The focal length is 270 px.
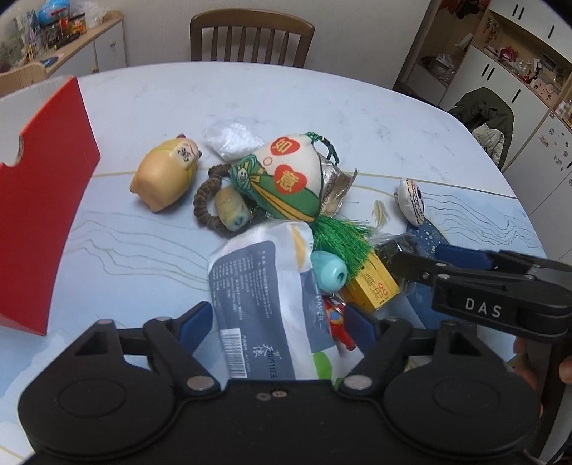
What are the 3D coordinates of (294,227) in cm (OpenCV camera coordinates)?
(0.5, -1.0, 15.9)

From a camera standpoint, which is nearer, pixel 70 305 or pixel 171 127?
pixel 70 305

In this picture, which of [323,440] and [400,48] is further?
[400,48]

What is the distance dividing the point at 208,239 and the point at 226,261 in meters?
0.039

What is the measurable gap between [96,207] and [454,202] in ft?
1.212

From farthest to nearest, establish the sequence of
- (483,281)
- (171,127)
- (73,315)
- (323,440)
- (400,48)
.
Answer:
(400,48), (171,127), (73,315), (483,281), (323,440)

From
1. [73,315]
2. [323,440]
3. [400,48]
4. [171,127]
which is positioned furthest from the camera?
[400,48]

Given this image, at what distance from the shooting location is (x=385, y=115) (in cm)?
33.1

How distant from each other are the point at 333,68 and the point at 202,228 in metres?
0.792

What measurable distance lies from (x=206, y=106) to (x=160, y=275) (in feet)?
0.766

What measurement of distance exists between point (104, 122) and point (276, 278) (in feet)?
1.063

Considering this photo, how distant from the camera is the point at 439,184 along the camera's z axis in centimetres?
26.2

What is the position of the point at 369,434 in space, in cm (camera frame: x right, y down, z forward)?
(1.8, 3.9, 4.3)

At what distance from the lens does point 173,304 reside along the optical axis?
16.7 centimetres

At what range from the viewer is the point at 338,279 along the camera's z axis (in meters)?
0.173

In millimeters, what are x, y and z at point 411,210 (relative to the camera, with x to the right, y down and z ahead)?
(114, -30, 221)

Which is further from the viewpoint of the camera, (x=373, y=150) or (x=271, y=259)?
(x=373, y=150)

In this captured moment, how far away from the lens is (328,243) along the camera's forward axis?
0.183 meters

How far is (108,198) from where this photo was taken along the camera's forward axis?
0.210 meters

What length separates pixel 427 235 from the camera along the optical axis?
0.221m

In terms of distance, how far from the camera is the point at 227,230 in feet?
0.643

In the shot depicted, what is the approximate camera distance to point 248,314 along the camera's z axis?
149mm

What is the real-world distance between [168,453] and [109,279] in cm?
17.9
